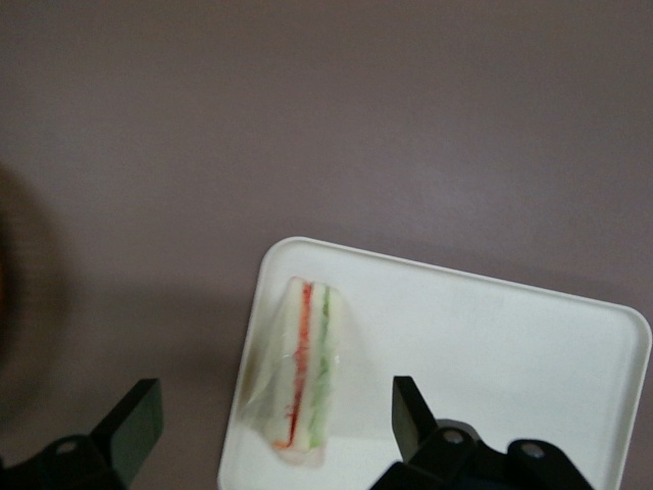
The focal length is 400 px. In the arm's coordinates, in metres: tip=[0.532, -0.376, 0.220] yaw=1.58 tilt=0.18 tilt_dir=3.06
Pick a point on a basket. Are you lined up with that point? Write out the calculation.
Basket: pixel (11, 296)
Spot straight below the gripper: (312, 309)
Error right in the image ≈ -0.281 m
Error up in the image ≈ 0.016 m
Image right, in the arm's axes = (cos(yaw), sin(yaw)) = (cos(1.58), sin(1.58)) = (-0.009, 1.000)
Image up, in the arm's axes = (-sin(yaw), cos(yaw)) = (-1.000, -0.009)
Move = error right × image right + error up × image up = -0.281 × (-0.009, 1.000) + 0.016 × (-1.000, -0.009) = (-0.013, -0.281) m
New position = tip + move = (0.532, -0.376) + (-0.013, -0.281) = (0.519, -0.657) m
Distance to move = √((-0.013)² + (-0.281)²) = 0.281 m
Lined up (within 0.02 m)? 0.281 ≥ 0.02, so no
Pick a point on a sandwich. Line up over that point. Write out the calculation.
Sandwich: pixel (305, 373)
Spot straight below the gripper: (312, 309)
Error right in the image ≈ -0.006 m
Error up in the image ≈ -0.058 m
Image right, in the arm's axes = (cos(yaw), sin(yaw)) = (cos(1.58), sin(1.58)) = (-0.009, 1.000)
Image up, in the arm's axes = (-sin(yaw), cos(yaw)) = (-1.000, -0.009)
Move = error right × image right + error up × image up = -0.006 × (-0.009, 1.000) + (-0.058) × (-1.000, -0.009) = (0.058, -0.005) m
New position = tip + move = (0.532, -0.376) + (0.058, -0.005) = (0.590, -0.381) m
Distance to move = √(0.058² + (-0.005)²) = 0.058 m
Lined up already (within 0.02 m)? 0.058 ≥ 0.02, so no
